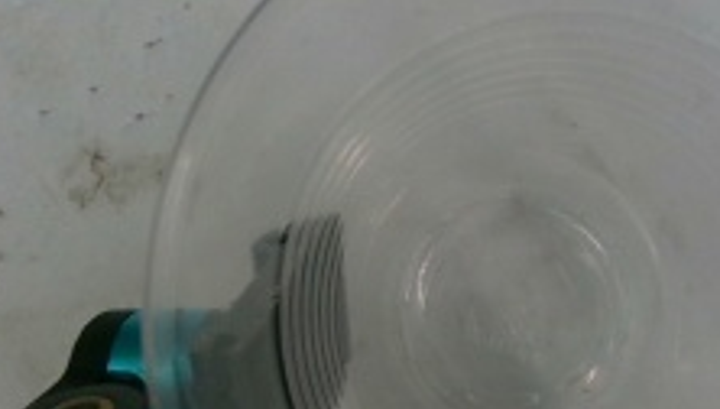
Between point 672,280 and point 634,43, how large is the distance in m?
0.051

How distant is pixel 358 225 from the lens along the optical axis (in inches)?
5.34

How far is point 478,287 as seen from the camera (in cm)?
13.0

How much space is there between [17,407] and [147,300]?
0.036m

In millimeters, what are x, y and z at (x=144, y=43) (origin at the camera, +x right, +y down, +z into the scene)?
(-45, -34, 161)

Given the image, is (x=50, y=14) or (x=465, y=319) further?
(x=50, y=14)

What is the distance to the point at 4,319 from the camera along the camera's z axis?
6.04 inches

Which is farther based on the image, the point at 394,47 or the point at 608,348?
the point at 394,47

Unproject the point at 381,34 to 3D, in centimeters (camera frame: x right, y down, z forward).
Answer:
(0.5, -3.5, 14.7)

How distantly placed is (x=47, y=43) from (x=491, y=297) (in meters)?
0.109

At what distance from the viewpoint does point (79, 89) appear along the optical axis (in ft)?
0.528

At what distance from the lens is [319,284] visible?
132mm

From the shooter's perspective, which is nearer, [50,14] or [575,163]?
[575,163]

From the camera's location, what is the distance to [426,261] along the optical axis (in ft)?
0.434

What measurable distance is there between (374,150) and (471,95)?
23 mm

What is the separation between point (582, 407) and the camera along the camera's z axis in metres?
0.122

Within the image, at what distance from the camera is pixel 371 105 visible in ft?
0.468

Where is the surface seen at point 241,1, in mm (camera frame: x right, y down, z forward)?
(-24, -44, 160)

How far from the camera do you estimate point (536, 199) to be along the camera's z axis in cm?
13.4

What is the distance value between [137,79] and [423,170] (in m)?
0.065

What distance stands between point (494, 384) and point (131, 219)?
0.081 m
